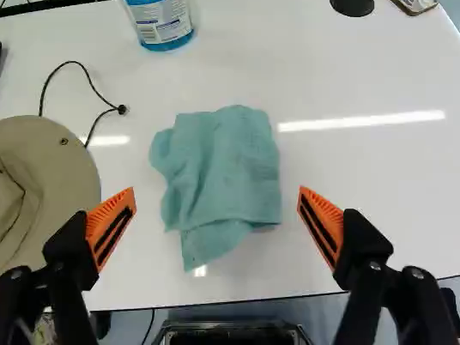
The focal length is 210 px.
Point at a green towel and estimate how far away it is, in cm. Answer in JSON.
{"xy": [220, 160], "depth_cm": 27.8}
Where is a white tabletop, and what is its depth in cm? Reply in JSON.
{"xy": [385, 191], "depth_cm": 29.3}
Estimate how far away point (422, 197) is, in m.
0.286
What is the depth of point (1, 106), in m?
0.387
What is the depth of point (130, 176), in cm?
32.3
